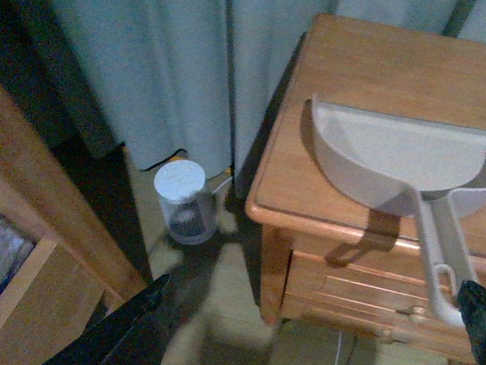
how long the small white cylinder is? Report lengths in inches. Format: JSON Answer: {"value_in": 8.0}
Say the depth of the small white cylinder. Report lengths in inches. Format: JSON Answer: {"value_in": 29.0}
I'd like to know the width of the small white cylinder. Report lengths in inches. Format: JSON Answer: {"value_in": 4.2}
